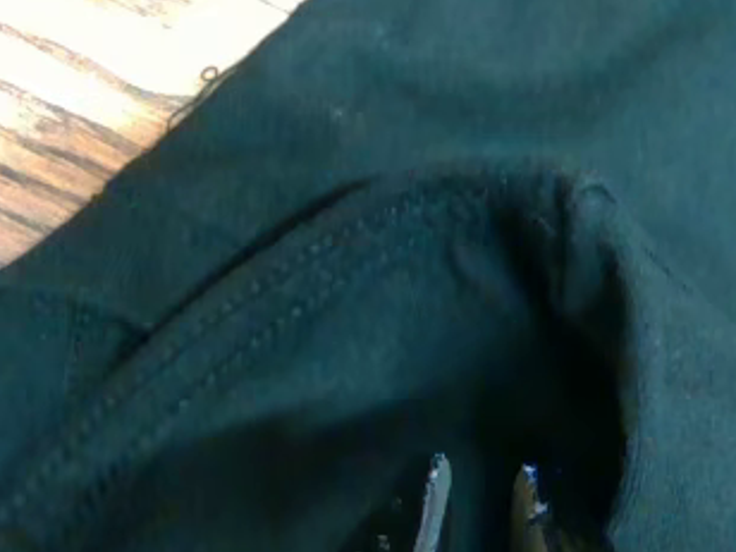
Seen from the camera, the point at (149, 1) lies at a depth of 14.7 cm.
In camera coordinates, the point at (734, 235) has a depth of 15.1 cm.
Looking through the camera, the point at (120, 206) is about 14.0 cm away.
